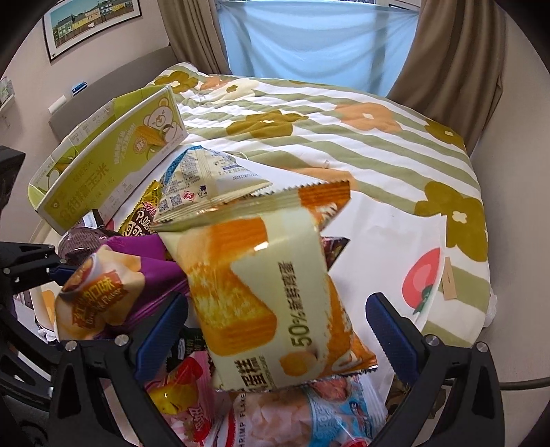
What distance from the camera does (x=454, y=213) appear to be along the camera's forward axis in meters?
0.397

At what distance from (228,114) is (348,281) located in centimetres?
83.0

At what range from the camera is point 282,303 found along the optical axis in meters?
0.077

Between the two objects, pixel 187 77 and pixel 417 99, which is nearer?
pixel 417 99

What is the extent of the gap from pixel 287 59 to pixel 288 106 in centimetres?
62.7

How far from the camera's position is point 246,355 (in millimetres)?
77

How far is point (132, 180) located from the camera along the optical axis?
26.7 cm

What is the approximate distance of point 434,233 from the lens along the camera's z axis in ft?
0.611

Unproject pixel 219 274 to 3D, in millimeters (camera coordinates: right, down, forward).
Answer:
(-20, 15, 75)

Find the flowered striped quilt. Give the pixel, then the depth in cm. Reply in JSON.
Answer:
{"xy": [343, 137], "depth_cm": 59.6}

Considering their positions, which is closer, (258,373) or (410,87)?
(258,373)

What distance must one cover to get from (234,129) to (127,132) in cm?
50.2

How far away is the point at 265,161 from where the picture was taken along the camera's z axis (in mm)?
536

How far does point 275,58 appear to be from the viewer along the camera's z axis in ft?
3.285

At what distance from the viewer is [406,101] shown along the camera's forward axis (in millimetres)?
768

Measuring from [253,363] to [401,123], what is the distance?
0.903 metres

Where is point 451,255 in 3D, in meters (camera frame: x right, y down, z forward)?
(0.388, 0.045, 0.341)

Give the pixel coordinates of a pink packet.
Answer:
(185, 391)

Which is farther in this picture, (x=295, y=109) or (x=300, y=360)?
(x=295, y=109)
